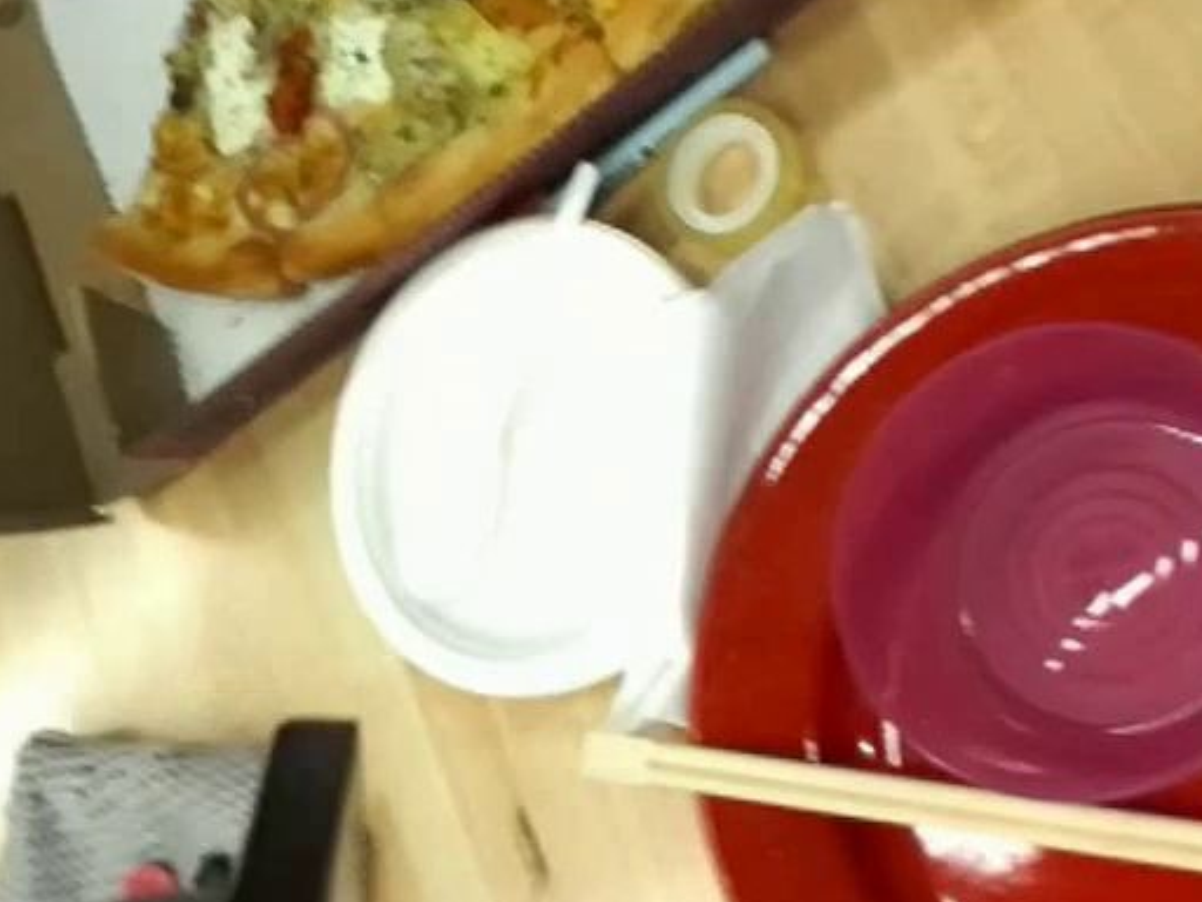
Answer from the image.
Can you tell me whether the translucent pink bowl or the grey cloth is closer to the camera? -> the translucent pink bowl
I'm wondering whether the tape roll is less wide than 80 millimetres. Reply YES or NO. -> YES
How far from the camera would you say the napkin is? -> 506 millimetres
